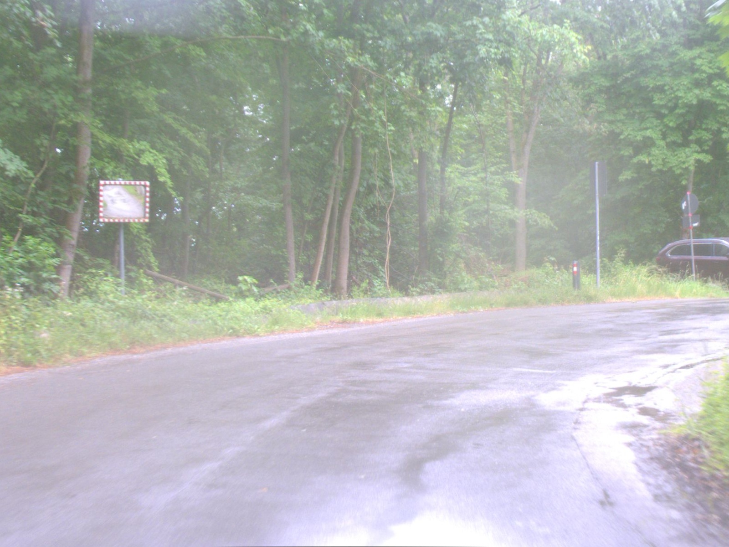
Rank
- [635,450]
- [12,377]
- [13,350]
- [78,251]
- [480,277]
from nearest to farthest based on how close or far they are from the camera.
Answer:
[635,450], [12,377], [13,350], [78,251], [480,277]

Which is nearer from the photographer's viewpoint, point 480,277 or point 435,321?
point 435,321

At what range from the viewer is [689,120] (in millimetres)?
60614

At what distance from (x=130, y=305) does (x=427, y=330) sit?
18.6ft

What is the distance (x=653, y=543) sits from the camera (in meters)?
8.18

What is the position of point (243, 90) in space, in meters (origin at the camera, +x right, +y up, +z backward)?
(-3.30, 4.93, -42.38)

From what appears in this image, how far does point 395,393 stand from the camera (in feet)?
54.4

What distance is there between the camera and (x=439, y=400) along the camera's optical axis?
1578 cm

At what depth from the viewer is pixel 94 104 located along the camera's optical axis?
32850mm

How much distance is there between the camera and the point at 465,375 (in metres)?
18.8

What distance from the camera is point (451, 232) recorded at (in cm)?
4342

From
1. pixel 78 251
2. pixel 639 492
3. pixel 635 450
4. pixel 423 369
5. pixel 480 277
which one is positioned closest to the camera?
pixel 639 492

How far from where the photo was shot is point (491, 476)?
1061 cm

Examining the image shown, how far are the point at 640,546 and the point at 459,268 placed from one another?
35.3 meters

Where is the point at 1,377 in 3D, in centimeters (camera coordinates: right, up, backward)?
(-382, -108, -1637)

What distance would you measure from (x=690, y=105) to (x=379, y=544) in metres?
56.2

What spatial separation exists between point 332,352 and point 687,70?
43.3 meters

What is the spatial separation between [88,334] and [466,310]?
45.2ft

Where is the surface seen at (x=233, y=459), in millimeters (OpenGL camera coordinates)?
(-942, -1322, -11197)

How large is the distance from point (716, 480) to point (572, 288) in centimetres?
2729

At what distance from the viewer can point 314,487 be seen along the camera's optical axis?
387 inches

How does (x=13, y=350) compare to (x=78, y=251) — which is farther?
(x=78, y=251)

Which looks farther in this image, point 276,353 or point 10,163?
point 10,163
